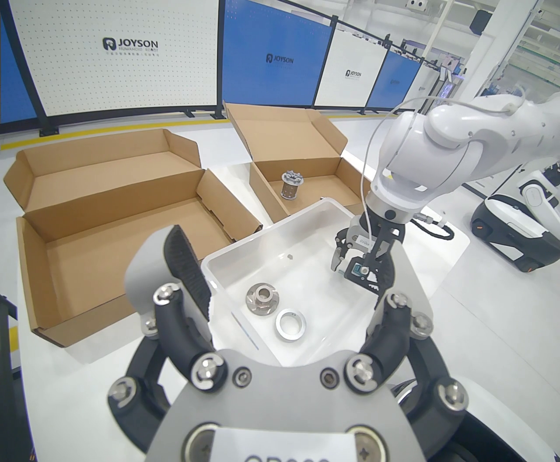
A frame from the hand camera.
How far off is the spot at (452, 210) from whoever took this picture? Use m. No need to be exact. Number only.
1.96
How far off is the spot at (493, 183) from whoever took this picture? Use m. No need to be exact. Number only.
2.32
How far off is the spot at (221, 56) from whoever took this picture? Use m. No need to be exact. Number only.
1.58
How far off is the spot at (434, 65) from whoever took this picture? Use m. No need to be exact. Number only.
3.27
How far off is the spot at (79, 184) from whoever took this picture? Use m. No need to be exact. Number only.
0.42
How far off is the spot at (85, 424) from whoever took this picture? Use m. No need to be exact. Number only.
0.22
